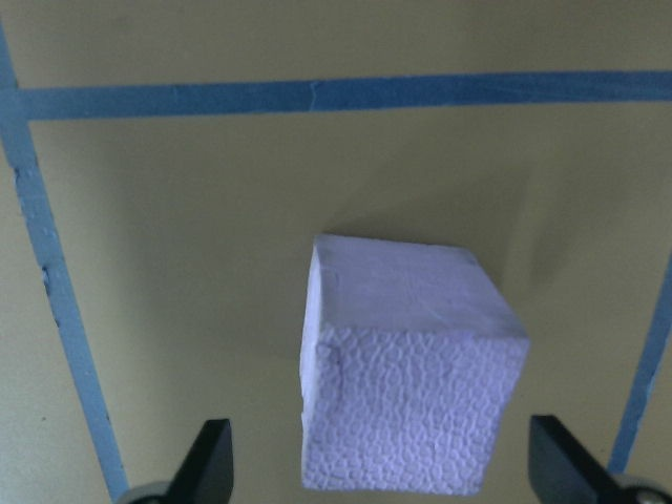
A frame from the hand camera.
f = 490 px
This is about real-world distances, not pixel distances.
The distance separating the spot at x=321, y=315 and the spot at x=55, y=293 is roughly 4.6 inches.
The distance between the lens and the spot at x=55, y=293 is 7.2 inches.
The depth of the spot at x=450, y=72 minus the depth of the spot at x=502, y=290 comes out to -1.4 inches.
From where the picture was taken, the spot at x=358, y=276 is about 5.8 inches away.
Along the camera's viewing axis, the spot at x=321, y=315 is 4.9 inches out.
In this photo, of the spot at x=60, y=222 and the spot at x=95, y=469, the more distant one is the spot at x=95, y=469.
